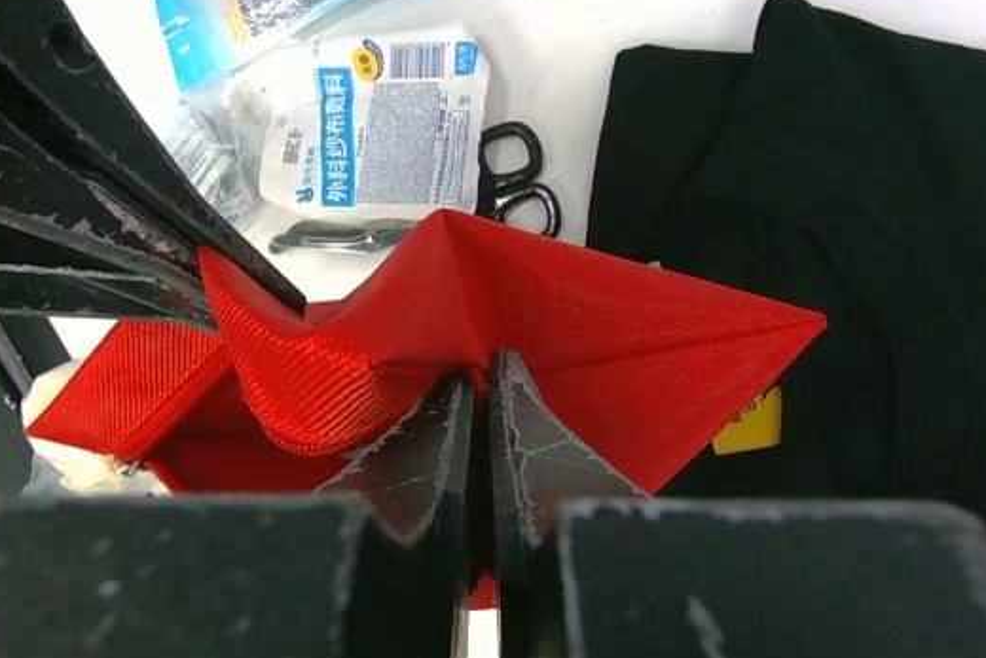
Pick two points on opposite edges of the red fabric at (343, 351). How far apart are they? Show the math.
Real size ≈ 17.3 cm
Edge pixels: (95, 351), (799, 351)
Apparent size = 799 - 95 = 704 px
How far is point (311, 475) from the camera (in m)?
0.198
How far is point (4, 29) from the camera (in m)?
0.122
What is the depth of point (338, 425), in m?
0.125
